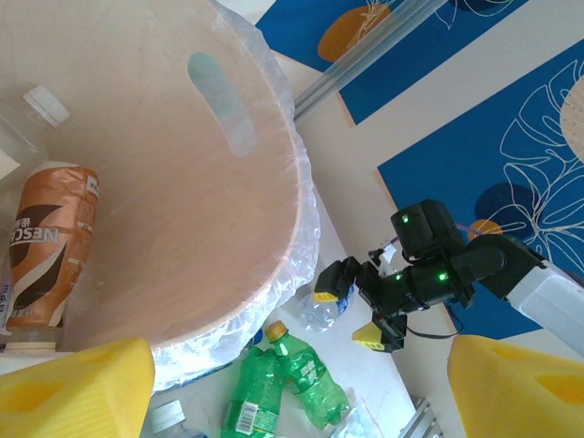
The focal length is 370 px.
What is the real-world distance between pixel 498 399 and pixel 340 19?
2.493 feet

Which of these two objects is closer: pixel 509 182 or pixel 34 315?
pixel 34 315

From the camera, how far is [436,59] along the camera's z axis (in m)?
0.730

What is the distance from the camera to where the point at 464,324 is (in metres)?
0.723

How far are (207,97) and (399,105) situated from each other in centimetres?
59.4

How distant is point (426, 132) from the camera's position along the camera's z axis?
751mm

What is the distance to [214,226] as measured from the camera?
0.285 m

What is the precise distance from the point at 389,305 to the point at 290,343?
0.147m

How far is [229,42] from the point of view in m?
0.263

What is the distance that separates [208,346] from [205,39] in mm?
219

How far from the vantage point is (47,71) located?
28.7 centimetres

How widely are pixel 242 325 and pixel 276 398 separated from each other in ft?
1.080

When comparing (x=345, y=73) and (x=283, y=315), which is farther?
(x=345, y=73)

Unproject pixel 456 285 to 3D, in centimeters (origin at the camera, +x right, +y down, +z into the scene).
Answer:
(19.5, 7.9, 43.2)

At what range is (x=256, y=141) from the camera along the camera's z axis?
26.8 centimetres

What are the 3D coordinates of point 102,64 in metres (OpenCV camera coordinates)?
(-0.149, -0.122, 0.289)

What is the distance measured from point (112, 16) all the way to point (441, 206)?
405 mm

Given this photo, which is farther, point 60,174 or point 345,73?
point 345,73

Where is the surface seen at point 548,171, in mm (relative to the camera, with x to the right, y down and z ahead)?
(445, -82, 630)

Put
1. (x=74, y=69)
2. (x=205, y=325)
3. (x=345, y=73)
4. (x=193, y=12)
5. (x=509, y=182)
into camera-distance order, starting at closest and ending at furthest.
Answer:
1. (x=205, y=325)
2. (x=193, y=12)
3. (x=74, y=69)
4. (x=509, y=182)
5. (x=345, y=73)

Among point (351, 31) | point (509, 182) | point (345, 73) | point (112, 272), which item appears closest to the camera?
point (112, 272)

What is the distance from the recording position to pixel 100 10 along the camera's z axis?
25.9cm

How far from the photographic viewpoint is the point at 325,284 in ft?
1.689
